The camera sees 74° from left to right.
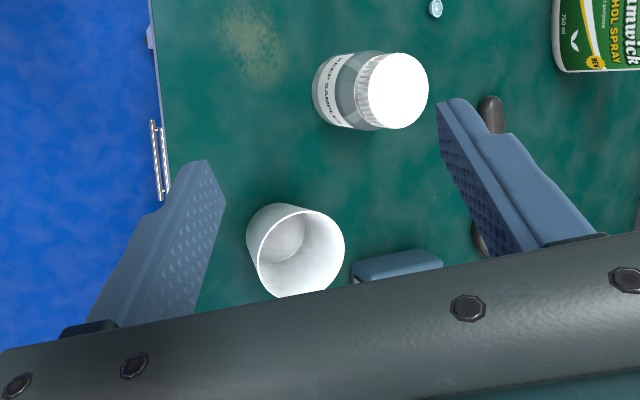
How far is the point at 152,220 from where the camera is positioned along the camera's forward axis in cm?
12.4

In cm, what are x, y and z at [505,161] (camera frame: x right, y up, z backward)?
(4.5, 0.9, -10.3)

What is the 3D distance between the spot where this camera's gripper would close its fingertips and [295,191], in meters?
0.222

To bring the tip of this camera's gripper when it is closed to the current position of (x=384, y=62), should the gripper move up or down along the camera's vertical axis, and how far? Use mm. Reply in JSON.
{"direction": "up", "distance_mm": 76}

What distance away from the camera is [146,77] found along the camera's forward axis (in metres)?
0.974

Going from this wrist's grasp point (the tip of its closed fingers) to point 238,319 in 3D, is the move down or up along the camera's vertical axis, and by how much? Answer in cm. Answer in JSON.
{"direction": "down", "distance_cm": 3.5}

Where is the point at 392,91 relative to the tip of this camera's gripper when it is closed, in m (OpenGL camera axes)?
(0.049, 0.059, -0.139)

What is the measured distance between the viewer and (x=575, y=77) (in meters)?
0.491

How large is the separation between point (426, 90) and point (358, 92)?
0.050 m

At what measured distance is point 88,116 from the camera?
3.093 feet

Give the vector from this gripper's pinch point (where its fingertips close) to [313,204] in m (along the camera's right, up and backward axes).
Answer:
(-0.007, -0.020, -0.231)

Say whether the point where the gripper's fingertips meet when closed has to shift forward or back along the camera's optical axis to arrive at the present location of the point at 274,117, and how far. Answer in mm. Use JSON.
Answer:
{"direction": "forward", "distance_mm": 197}

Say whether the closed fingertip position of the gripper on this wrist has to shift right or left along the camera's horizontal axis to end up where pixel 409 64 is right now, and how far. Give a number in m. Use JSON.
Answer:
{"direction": "right", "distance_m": 0.060}

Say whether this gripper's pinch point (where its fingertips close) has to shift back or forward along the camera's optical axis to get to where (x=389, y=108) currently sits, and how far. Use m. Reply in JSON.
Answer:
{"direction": "forward", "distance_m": 0.141}

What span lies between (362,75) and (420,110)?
49 mm

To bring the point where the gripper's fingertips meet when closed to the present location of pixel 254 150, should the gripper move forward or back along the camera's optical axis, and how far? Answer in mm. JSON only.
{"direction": "forward", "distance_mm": 196}

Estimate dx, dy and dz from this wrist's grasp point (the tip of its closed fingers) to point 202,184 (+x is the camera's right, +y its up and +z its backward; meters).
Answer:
(-0.040, -0.011, 0.010)

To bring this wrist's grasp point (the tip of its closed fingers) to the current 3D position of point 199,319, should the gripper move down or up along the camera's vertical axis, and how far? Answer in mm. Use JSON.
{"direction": "down", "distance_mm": 35}

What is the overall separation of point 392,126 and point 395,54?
0.048 m

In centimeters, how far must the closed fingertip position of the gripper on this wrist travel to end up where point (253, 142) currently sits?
20.4
